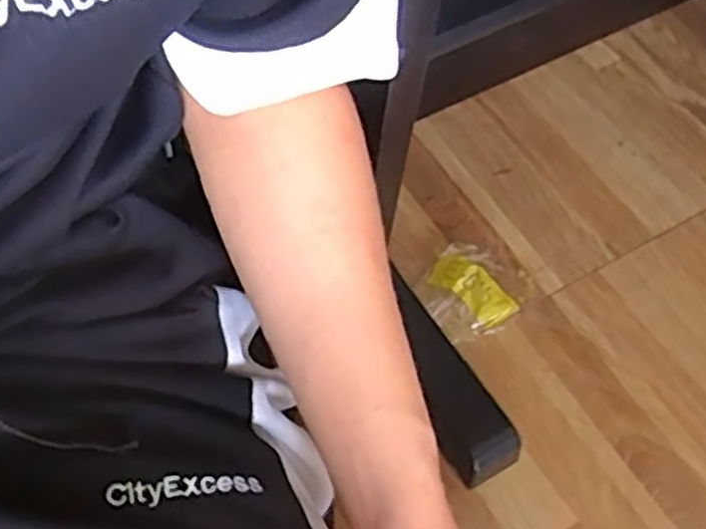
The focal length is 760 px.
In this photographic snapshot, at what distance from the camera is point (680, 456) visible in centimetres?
52.4

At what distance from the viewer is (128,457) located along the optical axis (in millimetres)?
341

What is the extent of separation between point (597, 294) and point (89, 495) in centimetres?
40.7

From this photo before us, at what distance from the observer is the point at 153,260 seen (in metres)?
0.373

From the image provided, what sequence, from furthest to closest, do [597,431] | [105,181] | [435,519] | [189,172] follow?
1. [597,431]
2. [189,172]
3. [105,181]
4. [435,519]

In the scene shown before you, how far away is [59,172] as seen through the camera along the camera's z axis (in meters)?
0.310

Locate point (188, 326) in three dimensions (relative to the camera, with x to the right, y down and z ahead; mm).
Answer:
(-83, 32, 376)

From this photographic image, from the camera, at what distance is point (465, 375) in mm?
504

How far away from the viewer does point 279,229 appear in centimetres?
34.0

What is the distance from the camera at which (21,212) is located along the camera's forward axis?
31.1 centimetres

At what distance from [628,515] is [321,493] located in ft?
0.724

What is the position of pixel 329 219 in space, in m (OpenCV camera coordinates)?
(-0.011, -0.019, 0.339)

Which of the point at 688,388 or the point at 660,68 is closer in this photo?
the point at 688,388

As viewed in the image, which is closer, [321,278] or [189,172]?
[321,278]

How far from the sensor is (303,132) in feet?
1.111

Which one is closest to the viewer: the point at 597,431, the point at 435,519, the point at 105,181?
the point at 435,519

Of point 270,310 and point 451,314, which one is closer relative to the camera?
point 270,310

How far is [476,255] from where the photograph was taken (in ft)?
1.907

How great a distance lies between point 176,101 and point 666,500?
0.401m

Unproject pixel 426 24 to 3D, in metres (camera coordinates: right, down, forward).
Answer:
(0.032, -0.106, 0.356)

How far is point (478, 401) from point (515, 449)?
3.8 centimetres

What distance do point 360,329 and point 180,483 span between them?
111mm

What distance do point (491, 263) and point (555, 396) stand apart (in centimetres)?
10.8
